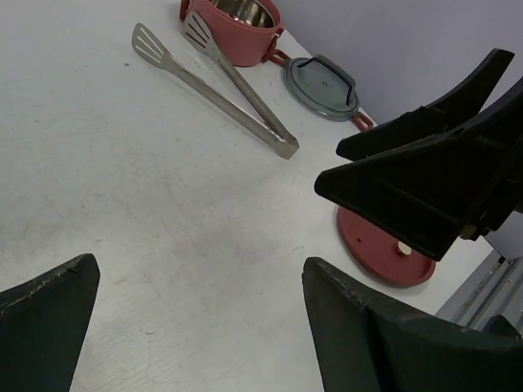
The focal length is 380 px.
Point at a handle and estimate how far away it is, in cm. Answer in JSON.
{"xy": [283, 147], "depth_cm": 50.3}
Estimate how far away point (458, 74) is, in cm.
59.4
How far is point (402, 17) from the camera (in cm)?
62.5
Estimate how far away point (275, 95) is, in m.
0.59
